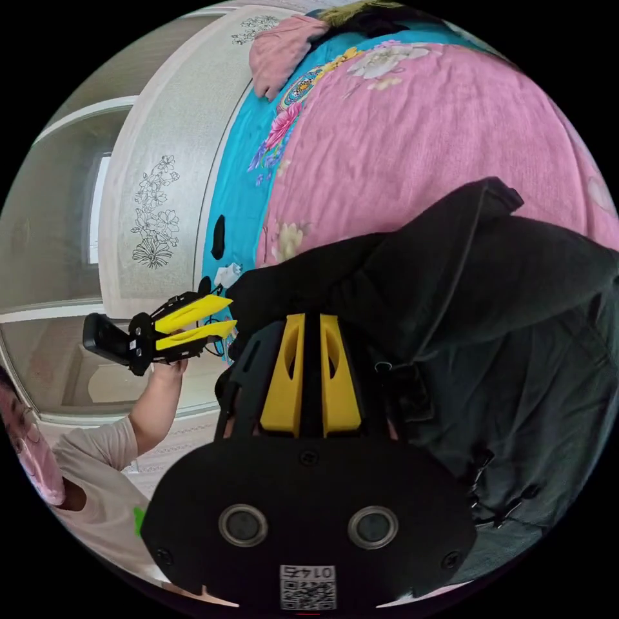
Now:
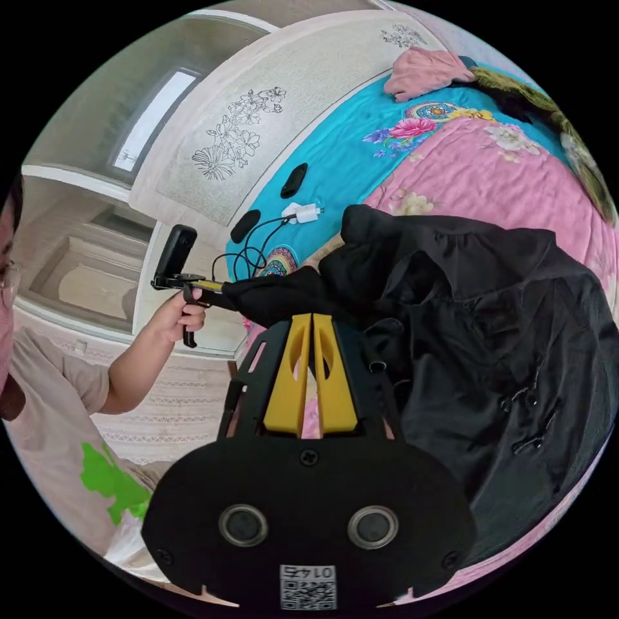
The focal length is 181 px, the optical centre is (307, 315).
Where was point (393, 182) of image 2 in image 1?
[270, 215]
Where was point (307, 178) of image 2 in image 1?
[226, 232]
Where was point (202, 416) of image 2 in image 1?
hidden
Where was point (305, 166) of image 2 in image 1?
[222, 218]
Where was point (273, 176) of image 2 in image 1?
[205, 239]
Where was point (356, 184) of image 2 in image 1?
[250, 230]
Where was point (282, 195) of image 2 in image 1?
[215, 258]
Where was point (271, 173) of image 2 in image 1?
[203, 235]
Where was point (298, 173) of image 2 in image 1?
[218, 230]
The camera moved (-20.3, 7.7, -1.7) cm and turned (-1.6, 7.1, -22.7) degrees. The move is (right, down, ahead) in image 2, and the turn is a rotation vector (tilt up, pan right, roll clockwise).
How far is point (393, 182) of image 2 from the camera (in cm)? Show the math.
Same point in image 1: (270, 215)
Lens distortion: too large to triangulate
Depth ~ 29.2 cm
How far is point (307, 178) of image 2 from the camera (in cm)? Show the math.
Same point in image 1: (226, 232)
Lens distortion: too large to triangulate
Depth ~ 51.0 cm
